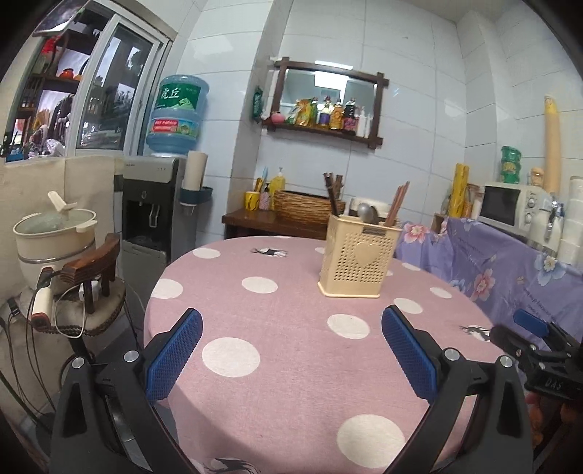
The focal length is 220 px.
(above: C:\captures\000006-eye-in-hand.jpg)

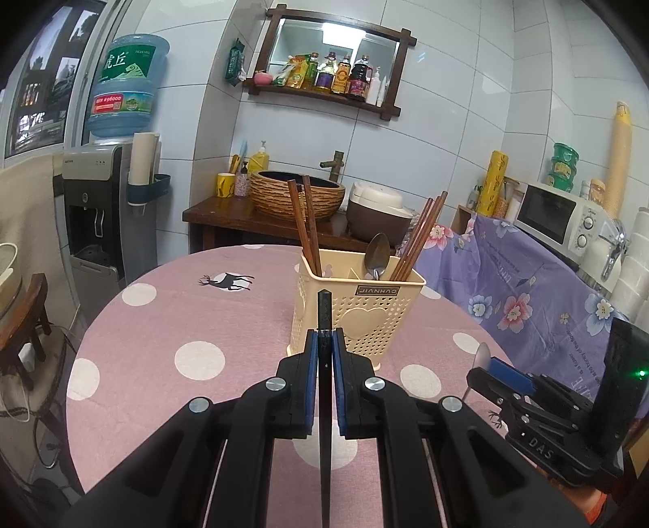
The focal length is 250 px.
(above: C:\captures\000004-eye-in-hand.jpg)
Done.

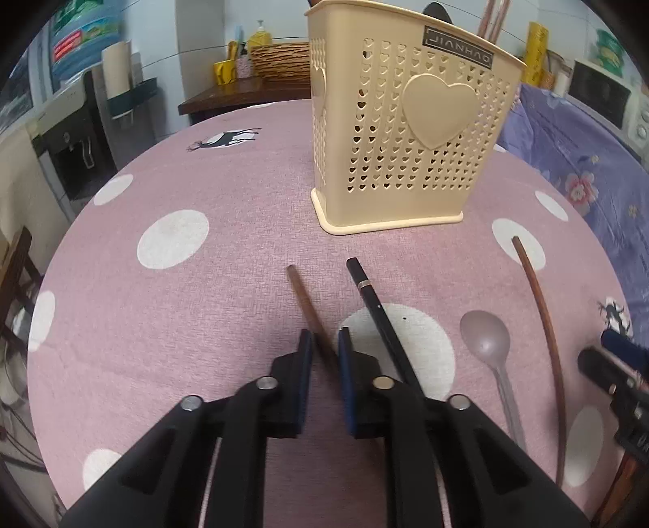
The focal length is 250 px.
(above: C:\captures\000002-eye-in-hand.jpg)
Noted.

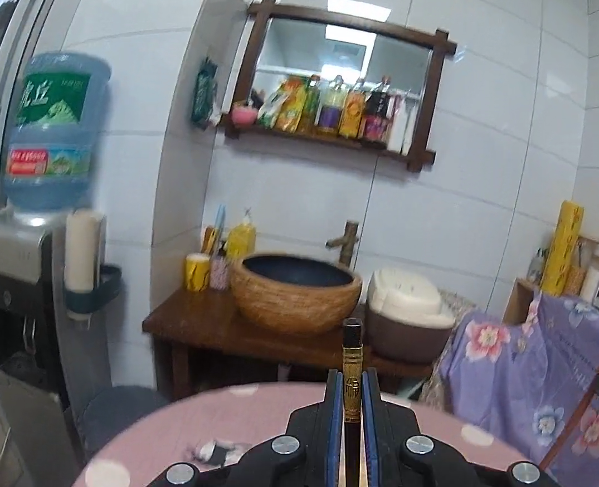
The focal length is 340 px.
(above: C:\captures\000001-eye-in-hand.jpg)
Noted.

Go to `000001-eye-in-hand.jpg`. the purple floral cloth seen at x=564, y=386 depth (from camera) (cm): 74.9
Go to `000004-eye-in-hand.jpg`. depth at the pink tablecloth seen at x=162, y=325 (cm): 31.4
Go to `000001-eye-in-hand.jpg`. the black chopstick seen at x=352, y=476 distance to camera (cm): 10.2
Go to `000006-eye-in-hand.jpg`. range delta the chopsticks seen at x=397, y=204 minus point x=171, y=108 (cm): -29.1
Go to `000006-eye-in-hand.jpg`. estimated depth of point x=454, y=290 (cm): 53.6
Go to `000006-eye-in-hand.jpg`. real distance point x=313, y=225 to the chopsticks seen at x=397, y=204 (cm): 62.3
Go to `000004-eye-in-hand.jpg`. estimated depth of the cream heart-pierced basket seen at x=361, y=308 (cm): 26.6
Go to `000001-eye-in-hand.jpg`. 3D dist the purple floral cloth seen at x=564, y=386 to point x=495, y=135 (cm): 95.5
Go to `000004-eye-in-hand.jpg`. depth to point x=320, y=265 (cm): 28.0
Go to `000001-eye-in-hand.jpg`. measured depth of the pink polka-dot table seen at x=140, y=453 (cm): 40.1
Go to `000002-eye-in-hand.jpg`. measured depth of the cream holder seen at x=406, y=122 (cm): 11.7
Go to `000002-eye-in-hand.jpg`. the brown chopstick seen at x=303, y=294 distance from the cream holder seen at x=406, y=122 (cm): 11.9
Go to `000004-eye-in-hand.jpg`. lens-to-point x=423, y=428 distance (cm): 6.1
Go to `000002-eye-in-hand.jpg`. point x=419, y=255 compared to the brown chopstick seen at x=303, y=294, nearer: brown chopstick seen at x=303, y=294
